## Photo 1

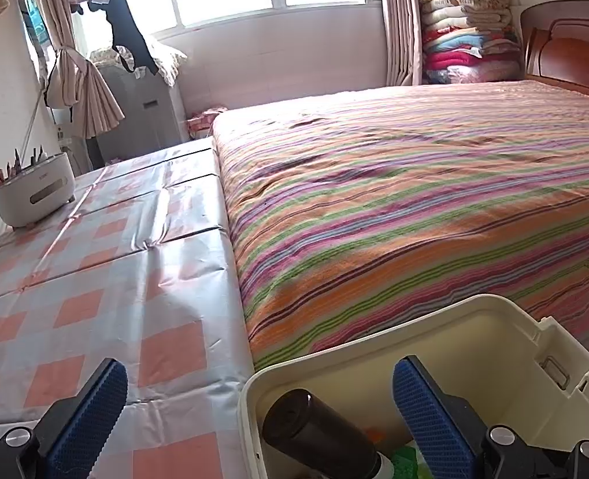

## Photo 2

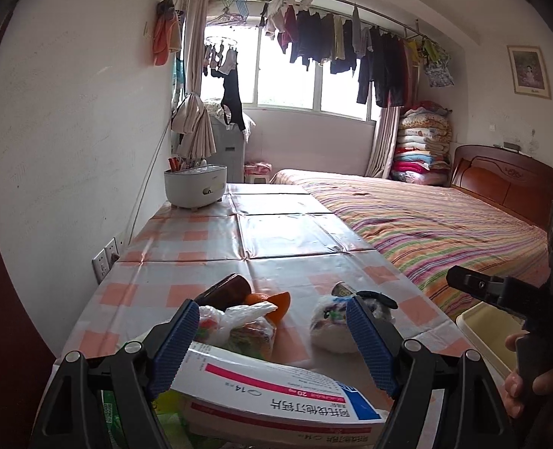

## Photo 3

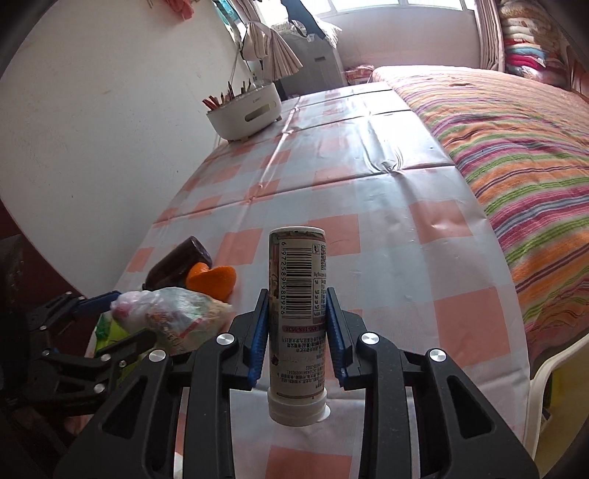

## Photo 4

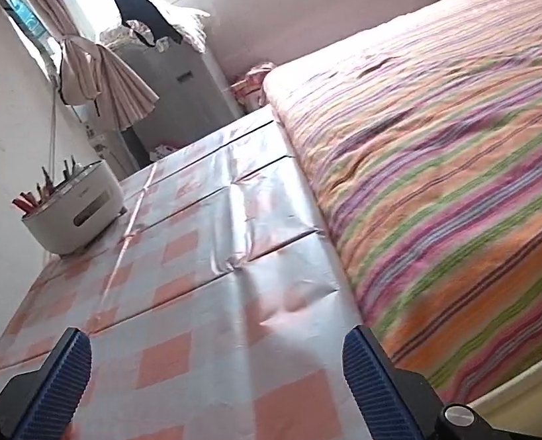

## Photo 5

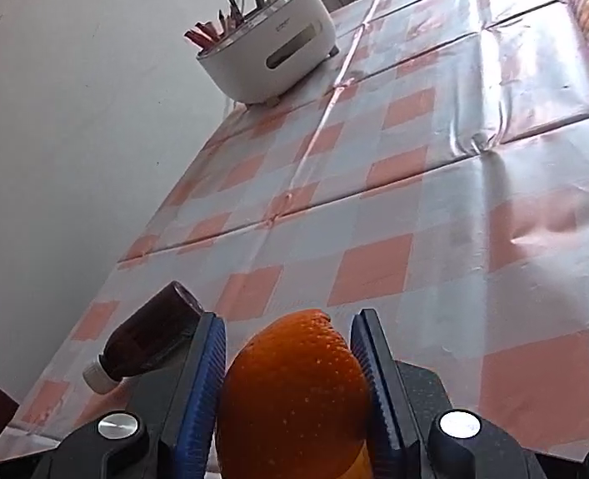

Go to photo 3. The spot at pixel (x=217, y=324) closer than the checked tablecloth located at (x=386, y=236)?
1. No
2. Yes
2.

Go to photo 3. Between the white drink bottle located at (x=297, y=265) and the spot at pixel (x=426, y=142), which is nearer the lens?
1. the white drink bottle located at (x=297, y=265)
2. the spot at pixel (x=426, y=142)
1.

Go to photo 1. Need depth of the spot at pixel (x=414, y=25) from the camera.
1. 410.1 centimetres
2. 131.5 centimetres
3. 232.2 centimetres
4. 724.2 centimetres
3.

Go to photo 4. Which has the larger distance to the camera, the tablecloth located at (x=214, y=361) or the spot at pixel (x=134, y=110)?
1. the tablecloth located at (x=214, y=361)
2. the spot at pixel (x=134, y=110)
2.

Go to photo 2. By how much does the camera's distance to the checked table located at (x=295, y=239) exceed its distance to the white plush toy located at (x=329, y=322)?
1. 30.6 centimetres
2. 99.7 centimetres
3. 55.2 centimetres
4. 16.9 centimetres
1.

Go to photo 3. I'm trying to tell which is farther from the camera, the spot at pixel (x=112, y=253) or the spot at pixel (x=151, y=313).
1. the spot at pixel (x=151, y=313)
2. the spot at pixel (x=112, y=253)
2.

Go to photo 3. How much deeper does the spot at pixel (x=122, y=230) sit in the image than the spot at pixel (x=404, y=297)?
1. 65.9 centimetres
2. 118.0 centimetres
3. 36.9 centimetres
3.

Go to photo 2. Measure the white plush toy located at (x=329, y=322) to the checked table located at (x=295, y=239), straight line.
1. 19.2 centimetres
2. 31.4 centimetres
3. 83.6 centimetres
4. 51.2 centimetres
2.

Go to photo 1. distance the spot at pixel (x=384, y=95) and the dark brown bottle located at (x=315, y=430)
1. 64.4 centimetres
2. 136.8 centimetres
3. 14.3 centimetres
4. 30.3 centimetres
2.

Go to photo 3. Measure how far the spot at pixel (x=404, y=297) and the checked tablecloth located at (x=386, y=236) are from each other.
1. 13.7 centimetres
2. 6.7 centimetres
2.

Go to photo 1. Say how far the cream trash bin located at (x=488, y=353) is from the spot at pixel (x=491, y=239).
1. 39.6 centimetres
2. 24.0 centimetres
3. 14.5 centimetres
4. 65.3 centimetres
3.

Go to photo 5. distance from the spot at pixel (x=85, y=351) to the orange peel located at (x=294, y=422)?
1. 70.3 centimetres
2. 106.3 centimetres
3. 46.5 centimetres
3.

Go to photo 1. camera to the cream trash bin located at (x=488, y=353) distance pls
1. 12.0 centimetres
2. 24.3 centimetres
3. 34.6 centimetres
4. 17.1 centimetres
2.

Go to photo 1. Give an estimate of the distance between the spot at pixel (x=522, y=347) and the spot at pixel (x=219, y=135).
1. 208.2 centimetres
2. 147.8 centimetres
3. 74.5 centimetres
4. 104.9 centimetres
4.

